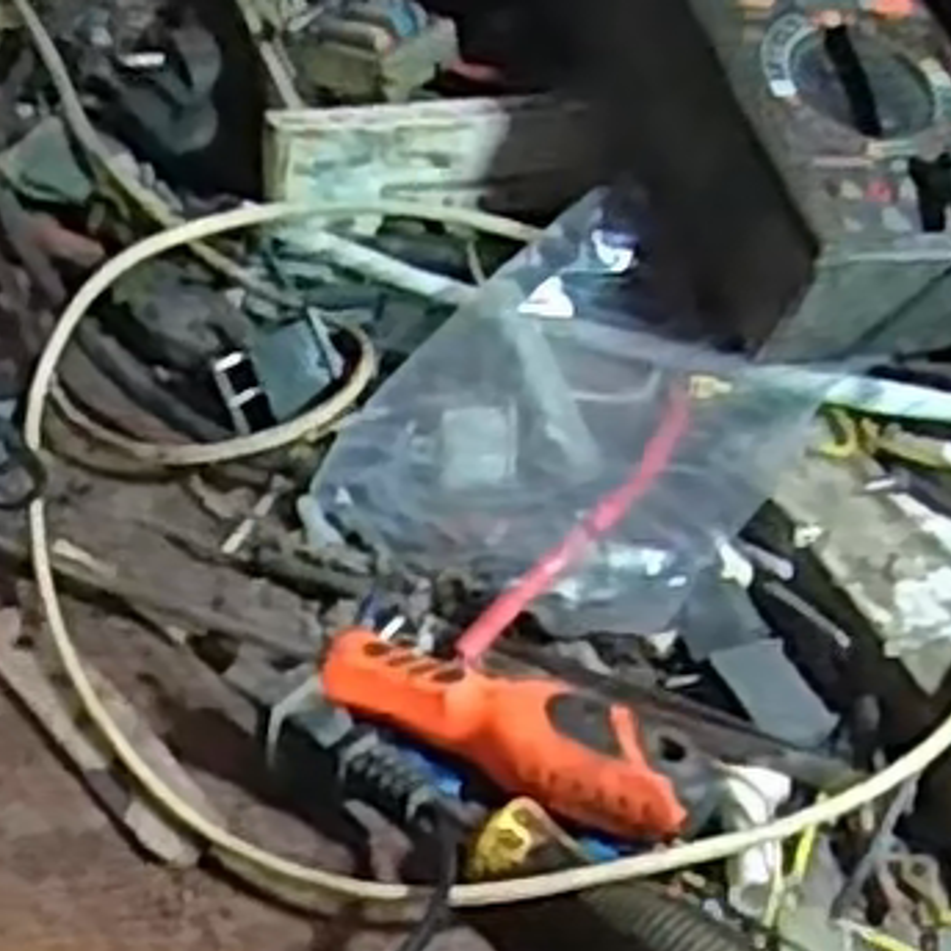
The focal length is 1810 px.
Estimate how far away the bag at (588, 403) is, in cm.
49.1
